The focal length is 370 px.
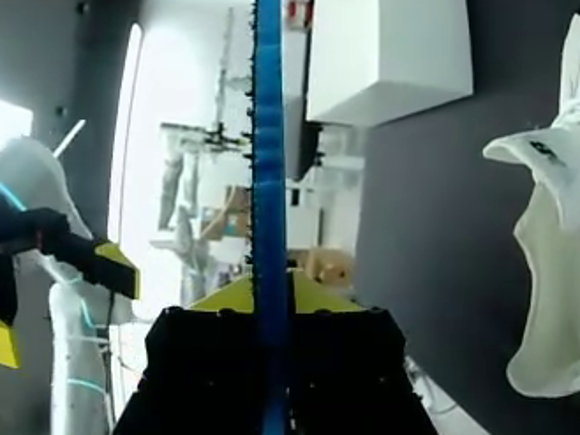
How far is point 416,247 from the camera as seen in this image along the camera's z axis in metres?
0.57

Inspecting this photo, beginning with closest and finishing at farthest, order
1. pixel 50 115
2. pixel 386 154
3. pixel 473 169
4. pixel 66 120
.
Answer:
pixel 473 169 < pixel 386 154 < pixel 50 115 < pixel 66 120

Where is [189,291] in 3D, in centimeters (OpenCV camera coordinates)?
(-51.4, 39.9, 188.0)

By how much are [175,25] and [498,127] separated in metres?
4.89

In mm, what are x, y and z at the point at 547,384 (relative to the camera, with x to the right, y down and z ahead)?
(165, 120, 185)

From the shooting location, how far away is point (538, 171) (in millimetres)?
155

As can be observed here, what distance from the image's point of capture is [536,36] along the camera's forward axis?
0.30 meters

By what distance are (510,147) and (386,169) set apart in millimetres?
543

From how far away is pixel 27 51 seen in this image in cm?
276.2

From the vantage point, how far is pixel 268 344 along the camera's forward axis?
0.08m

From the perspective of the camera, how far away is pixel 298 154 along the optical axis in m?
1.63

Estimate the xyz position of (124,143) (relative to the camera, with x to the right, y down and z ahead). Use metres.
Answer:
(-2.061, -0.858, 4.252)

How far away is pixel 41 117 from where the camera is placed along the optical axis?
3378 mm

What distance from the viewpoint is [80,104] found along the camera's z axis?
408.3 cm

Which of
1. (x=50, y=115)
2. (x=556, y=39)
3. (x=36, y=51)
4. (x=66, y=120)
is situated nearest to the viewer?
(x=556, y=39)

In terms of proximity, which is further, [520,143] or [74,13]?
[74,13]

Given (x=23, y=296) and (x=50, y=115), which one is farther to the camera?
(x=50, y=115)

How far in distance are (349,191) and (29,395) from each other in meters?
4.36

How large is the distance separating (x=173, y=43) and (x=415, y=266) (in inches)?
184.39

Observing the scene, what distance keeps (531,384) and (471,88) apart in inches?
14.47

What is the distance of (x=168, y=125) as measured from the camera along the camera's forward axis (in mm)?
1638

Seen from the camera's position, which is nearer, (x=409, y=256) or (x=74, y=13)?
(x=409, y=256)

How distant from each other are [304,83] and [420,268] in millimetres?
1286
